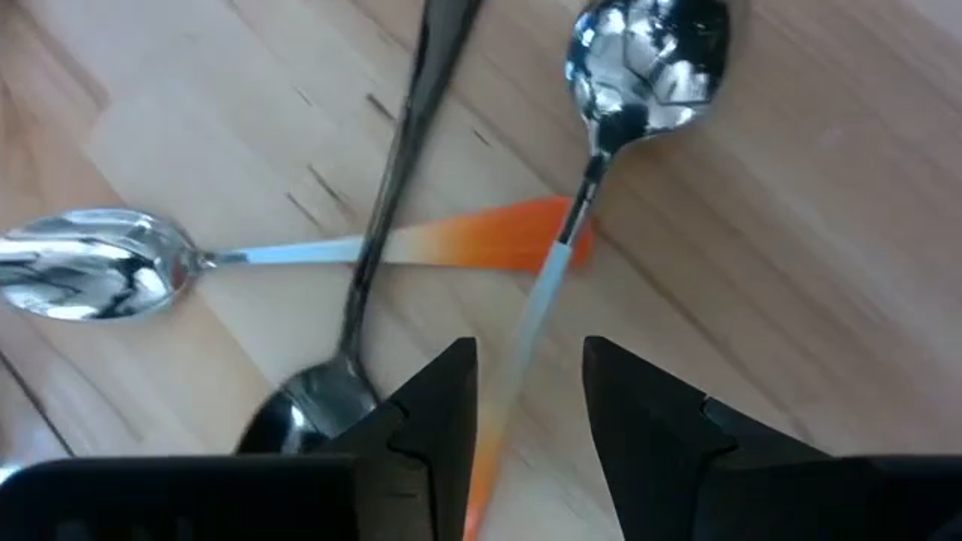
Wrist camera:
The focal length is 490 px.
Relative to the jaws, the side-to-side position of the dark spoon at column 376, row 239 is 40mm to the left.
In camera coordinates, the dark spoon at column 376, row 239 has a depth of 134mm.
